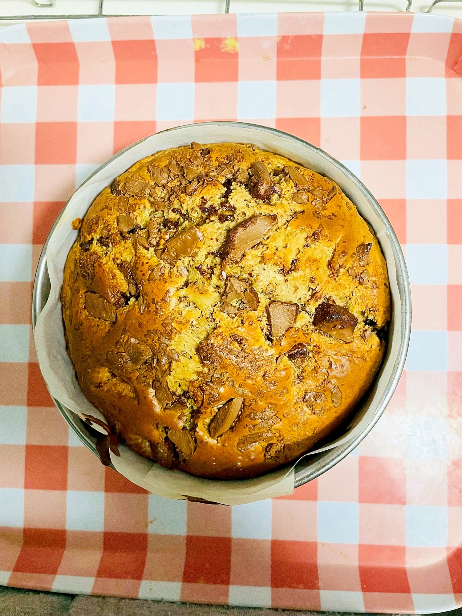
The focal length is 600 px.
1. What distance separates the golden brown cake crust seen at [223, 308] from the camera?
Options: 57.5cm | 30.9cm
30.9cm
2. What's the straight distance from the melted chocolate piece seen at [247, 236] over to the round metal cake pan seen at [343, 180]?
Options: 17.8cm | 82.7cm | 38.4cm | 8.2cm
8.2cm
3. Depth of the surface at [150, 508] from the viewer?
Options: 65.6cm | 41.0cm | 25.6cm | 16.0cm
41.0cm
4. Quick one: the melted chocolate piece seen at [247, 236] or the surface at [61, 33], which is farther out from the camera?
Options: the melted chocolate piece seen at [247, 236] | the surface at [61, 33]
the surface at [61, 33]
